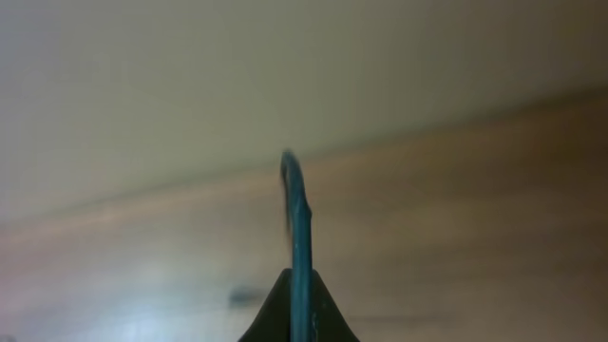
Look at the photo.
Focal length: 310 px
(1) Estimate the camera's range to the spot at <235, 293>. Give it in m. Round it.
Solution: 0.43 meters
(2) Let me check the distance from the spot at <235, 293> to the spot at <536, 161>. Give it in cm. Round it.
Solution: 47 centimeters
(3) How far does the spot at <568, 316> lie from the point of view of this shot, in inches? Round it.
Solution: 13 inches
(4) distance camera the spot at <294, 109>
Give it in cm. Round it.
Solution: 48 centimeters
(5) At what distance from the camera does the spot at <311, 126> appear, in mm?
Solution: 508 millimeters
